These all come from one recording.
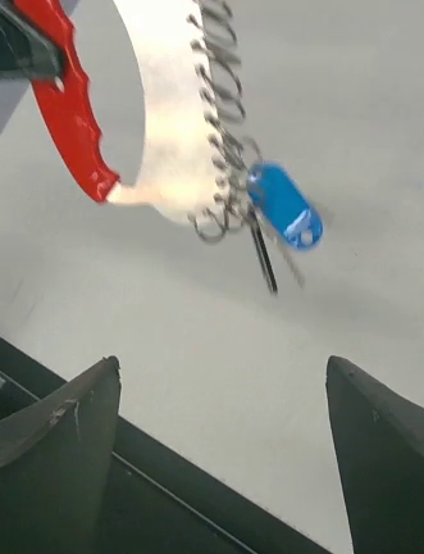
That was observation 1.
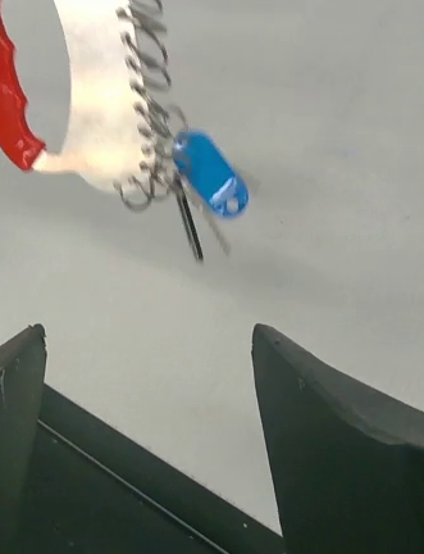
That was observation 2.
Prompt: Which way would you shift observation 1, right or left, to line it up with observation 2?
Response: Left.

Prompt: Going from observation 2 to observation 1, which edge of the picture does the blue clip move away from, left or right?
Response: Left.

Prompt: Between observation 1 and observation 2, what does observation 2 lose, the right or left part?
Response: Left.

